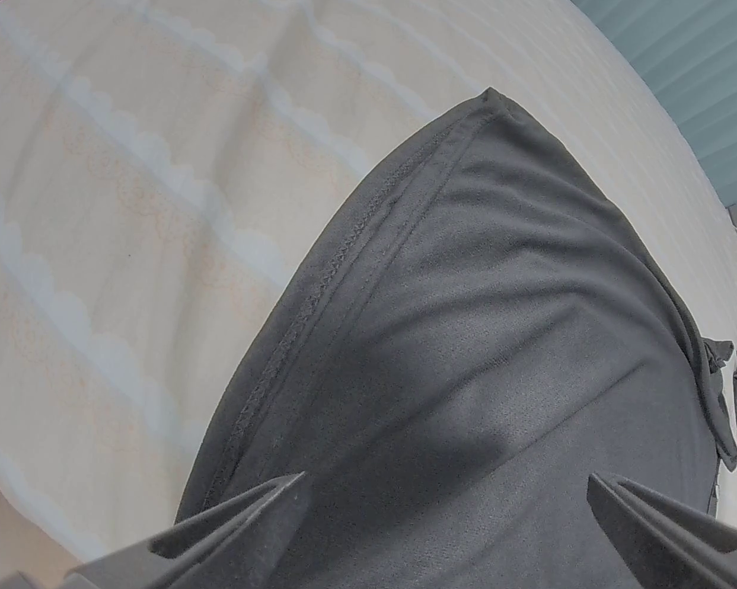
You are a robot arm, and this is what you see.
Of the point at <460, 349> and the point at <295, 585>, the camera is closer to the point at <295, 585>.
From the look of it, the point at <585, 74> is 37.5 centimeters from the camera.
Looking through the camera, the point at <364, 585> is about 10.1 centimeters away.
